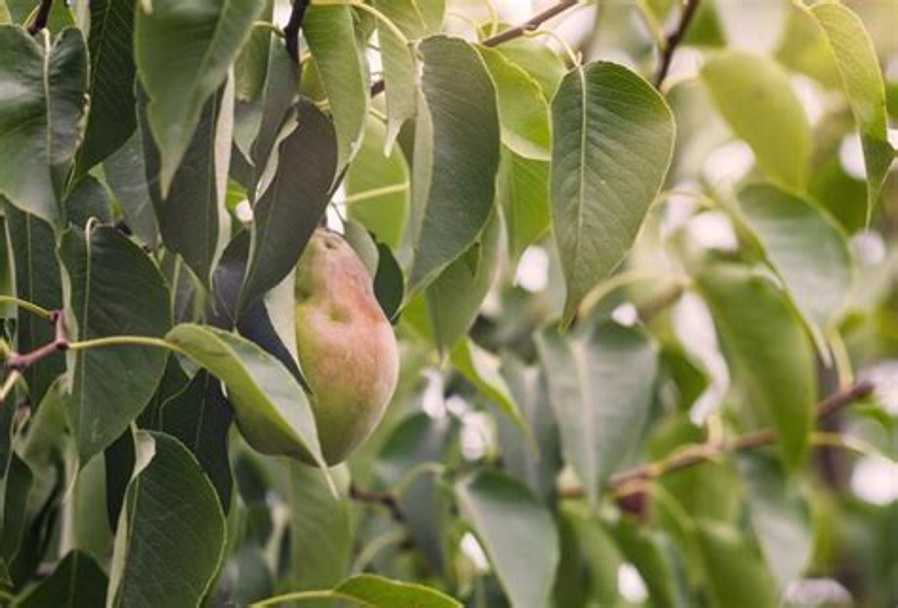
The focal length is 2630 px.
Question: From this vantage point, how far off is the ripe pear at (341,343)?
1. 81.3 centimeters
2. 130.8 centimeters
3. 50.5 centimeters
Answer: 1.

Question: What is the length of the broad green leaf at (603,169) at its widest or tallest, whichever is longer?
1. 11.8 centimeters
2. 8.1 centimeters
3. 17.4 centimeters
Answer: 2.

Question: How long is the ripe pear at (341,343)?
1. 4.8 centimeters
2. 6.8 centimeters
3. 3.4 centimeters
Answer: 2.

